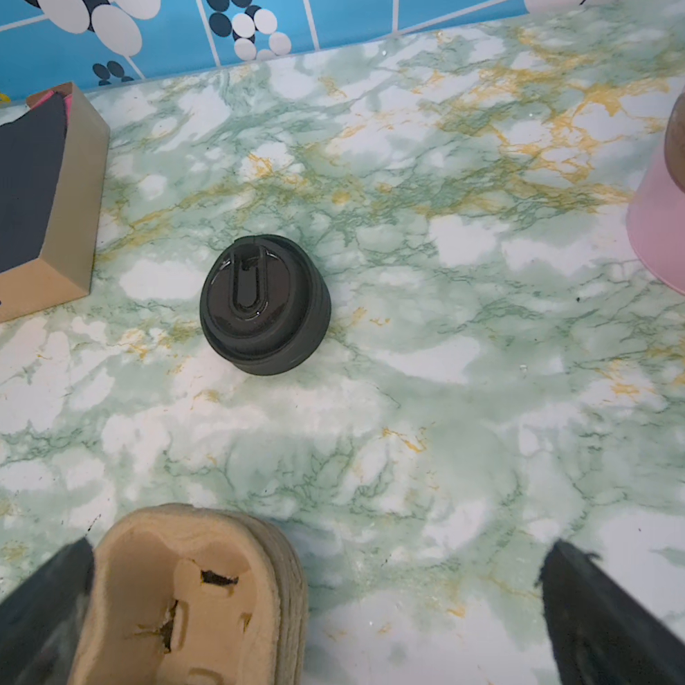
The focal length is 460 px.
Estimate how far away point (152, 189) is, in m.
0.44
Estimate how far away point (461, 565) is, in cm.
24.5
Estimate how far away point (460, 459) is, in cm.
26.8
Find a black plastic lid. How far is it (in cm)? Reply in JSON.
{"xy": [265, 305], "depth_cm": 30.3}
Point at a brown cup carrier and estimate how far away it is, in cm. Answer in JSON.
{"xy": [191, 645], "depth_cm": 23.1}
